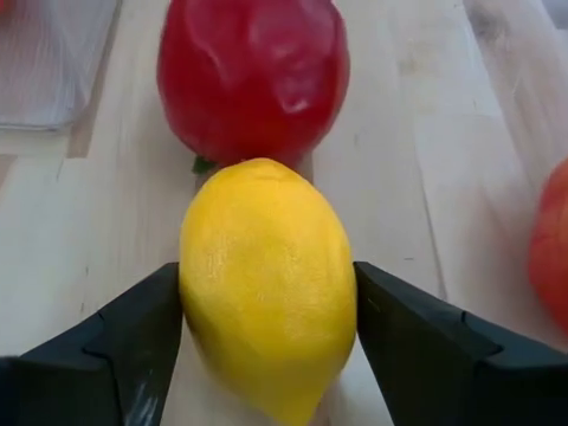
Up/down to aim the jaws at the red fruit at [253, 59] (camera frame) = up
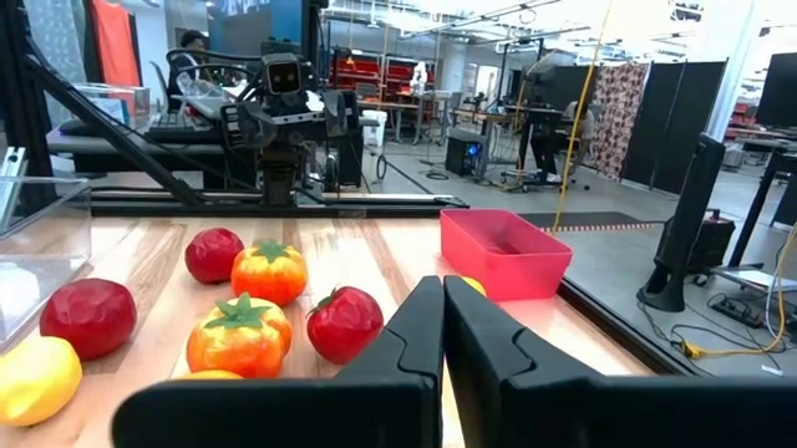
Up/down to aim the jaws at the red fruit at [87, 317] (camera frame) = down
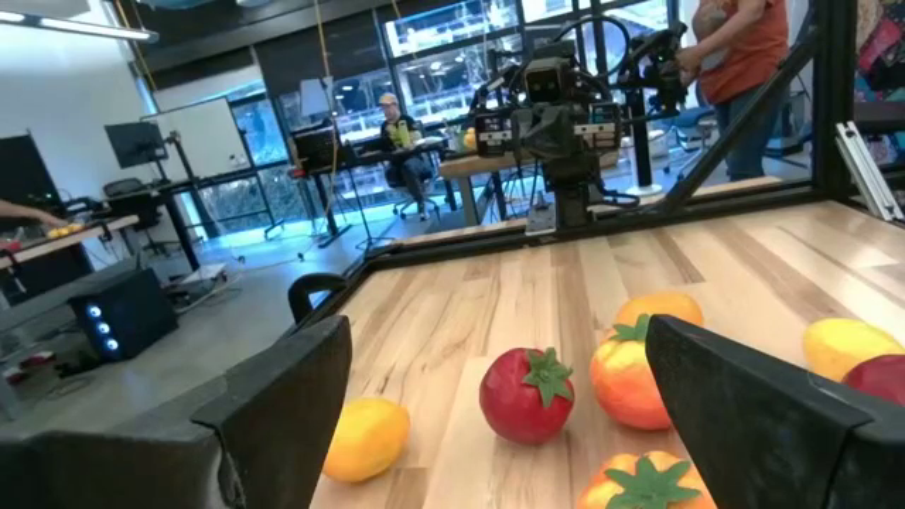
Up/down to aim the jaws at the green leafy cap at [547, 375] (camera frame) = down
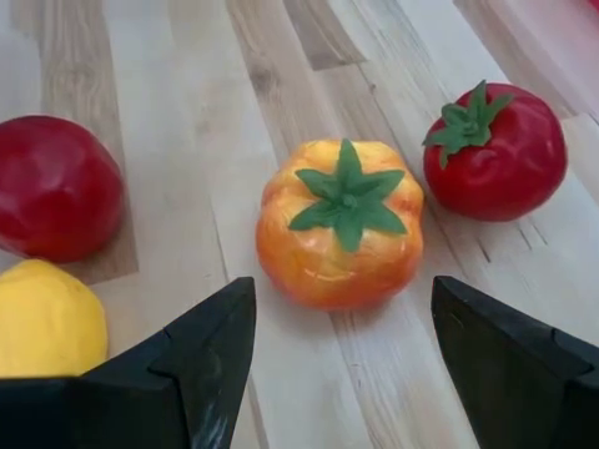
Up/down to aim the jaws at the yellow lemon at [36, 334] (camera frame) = down
